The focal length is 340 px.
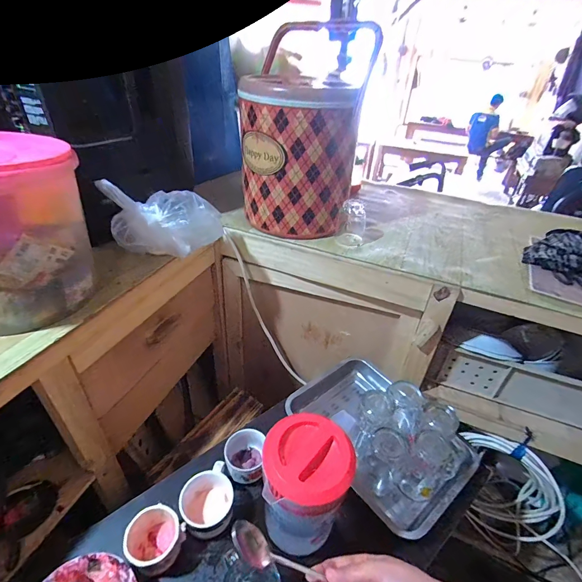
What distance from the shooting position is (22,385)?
0.49 meters

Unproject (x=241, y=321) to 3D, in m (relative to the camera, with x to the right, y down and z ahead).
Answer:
(-0.152, 0.092, 1.035)

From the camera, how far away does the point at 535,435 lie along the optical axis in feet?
2.75

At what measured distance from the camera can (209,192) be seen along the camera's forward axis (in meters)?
1.12

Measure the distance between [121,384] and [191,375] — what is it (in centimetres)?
45.8

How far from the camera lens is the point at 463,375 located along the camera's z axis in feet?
2.91

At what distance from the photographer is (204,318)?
97.3 centimetres

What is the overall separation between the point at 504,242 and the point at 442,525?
0.99 m

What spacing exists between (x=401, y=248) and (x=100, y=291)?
662 millimetres

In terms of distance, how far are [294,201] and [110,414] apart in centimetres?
59.8

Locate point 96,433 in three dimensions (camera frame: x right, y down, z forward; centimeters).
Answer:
(-37.2, 27.2, 65.2)

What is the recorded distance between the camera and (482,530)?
107.0 cm

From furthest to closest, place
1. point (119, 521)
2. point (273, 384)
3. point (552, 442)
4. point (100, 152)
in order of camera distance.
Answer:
point (273, 384) → point (552, 442) → point (100, 152) → point (119, 521)

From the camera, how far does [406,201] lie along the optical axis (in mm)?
1077

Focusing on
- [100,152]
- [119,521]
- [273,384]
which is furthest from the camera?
[273,384]

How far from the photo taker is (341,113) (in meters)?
0.67

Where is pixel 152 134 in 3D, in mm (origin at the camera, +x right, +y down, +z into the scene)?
(-288, -324, 709)

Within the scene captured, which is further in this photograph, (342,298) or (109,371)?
(342,298)

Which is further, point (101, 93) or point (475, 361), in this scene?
point (475, 361)

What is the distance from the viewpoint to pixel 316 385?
0.92 meters

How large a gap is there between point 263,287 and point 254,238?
147 mm

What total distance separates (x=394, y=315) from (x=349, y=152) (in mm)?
398

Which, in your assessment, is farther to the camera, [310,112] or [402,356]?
[402,356]
